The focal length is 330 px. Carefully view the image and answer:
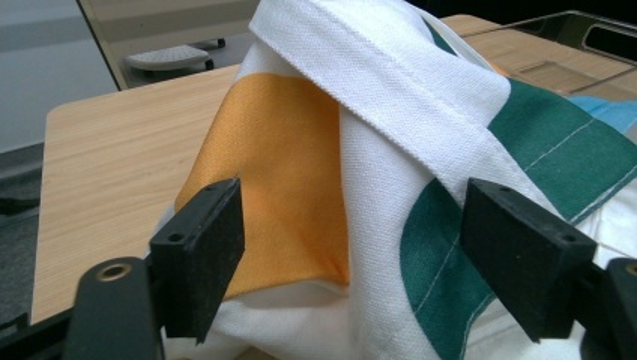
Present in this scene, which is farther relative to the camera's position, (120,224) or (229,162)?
(120,224)

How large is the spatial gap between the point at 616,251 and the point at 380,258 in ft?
0.880

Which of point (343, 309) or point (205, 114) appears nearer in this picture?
point (343, 309)

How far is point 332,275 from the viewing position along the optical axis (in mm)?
153

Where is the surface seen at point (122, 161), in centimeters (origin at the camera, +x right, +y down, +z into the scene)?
(-21.1, -2.0, 34.7)

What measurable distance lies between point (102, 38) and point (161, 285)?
1478mm

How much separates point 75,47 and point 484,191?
1.479m

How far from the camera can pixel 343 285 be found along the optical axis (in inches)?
6.19

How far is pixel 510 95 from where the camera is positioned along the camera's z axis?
0.126m

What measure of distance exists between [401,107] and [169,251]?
0.081m

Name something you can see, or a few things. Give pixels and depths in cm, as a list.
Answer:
- orange panel (278, 186): 15.2 cm

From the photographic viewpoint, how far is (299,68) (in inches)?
4.67

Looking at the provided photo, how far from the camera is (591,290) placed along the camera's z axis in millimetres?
61

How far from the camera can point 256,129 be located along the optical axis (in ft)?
0.468

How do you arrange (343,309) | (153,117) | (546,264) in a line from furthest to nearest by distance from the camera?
(153,117)
(343,309)
(546,264)

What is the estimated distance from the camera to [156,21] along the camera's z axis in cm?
126.4

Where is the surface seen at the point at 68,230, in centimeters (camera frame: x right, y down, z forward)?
(-21.6, 4.3, 27.8)

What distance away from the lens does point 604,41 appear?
466 mm
